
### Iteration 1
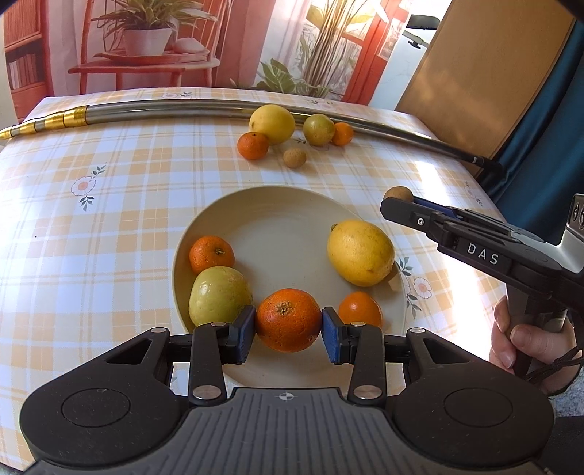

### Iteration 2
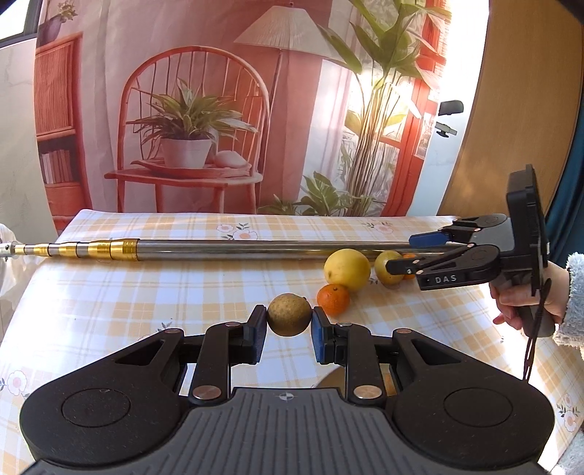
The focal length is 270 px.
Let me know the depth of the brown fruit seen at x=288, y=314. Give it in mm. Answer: It's about 130 mm away.
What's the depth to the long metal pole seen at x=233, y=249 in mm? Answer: That's 356 mm.
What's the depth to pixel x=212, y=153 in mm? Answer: I'd estimate 698 mm.
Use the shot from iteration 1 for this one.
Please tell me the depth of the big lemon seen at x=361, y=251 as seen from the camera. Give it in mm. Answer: Close to 213 mm.
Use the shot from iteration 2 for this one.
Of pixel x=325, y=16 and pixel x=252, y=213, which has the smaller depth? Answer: Going with pixel x=325, y=16.
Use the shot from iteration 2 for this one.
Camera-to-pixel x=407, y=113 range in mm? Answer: I'd estimate 681 mm.
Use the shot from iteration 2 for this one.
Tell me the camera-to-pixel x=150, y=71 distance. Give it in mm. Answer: 531 mm, roughly.
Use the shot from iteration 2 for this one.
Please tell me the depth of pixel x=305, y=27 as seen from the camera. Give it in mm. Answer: Approximately 519 mm.
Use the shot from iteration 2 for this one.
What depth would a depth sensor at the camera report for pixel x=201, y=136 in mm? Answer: Close to 664 mm.
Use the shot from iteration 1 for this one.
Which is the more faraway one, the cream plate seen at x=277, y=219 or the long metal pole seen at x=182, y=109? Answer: The long metal pole is further.
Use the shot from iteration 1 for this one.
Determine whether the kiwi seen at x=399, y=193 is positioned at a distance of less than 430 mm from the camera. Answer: yes
